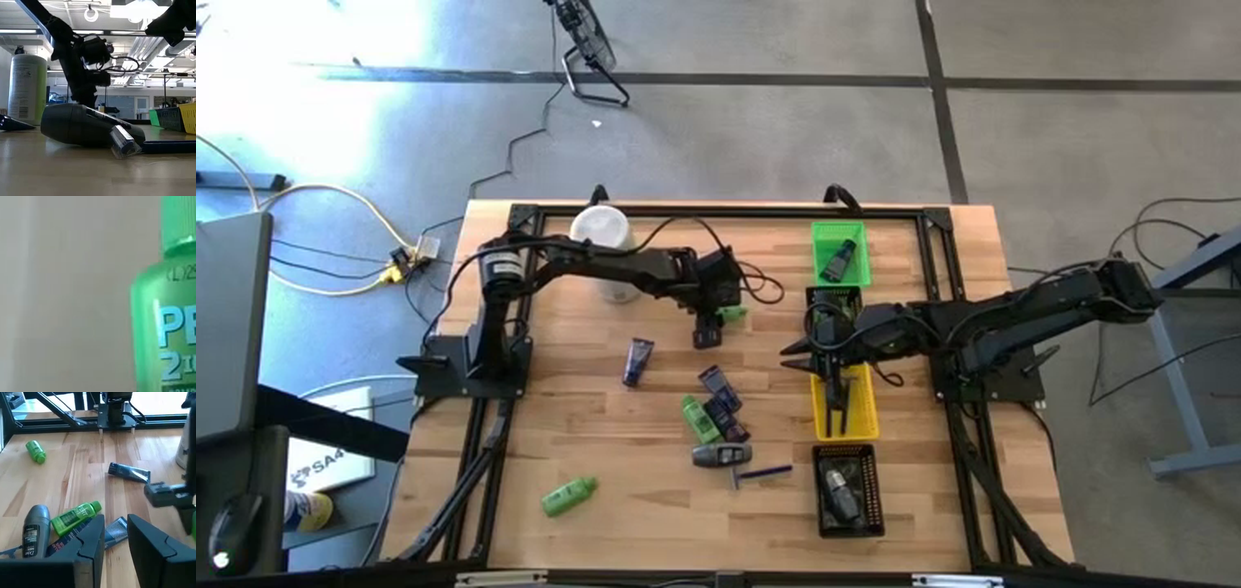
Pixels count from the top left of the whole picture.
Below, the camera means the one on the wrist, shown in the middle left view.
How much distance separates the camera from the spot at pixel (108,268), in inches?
Around 4.8 inches

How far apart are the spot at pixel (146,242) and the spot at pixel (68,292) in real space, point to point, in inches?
Around 1.0 inches

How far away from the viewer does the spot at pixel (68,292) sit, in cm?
Around 12.3 centimetres

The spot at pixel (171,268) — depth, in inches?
Around 3.4 inches

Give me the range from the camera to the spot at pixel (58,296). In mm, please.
Around 123 millimetres

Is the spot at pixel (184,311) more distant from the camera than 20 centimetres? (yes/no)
No

